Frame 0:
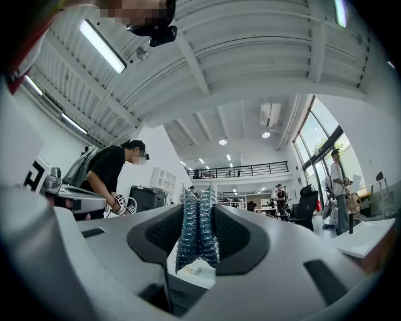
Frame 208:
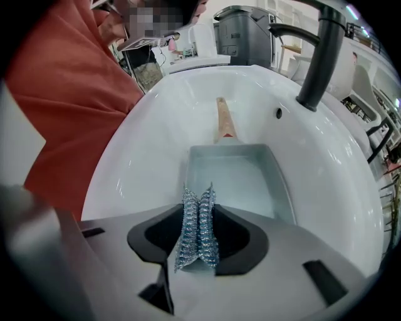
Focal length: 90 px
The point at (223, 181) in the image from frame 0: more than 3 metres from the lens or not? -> Yes.
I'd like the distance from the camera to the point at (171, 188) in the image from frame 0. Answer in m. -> Approximately 3.27 metres.
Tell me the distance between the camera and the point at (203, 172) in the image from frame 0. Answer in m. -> 6.85 metres.
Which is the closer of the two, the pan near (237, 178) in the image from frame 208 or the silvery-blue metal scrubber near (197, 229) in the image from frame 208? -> The silvery-blue metal scrubber is nearer.
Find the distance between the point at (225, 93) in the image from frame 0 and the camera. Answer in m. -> Around 1.18 metres.
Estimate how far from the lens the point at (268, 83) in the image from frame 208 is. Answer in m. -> It's roughly 0.16 metres from the lens.
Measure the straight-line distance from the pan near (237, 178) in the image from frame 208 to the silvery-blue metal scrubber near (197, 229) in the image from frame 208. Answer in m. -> Close to 0.13 metres.
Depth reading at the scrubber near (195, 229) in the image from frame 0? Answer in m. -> I'd estimate 0.08 metres.
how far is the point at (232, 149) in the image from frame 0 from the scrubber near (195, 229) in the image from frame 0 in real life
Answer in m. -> It comes to 6.53 metres.
